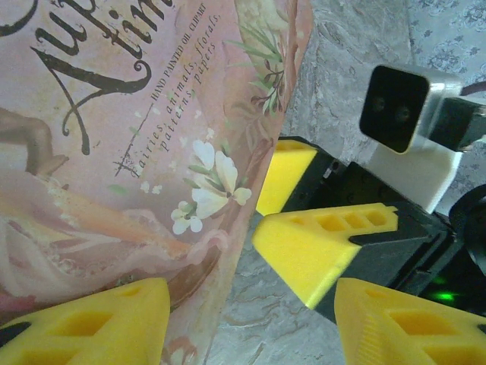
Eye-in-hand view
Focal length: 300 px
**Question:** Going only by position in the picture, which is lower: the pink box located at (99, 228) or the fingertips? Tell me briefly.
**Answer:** The fingertips are lower in the picture.

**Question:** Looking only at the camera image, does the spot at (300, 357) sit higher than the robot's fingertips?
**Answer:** No.

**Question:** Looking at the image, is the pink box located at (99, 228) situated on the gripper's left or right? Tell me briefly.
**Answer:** Hmm, left.

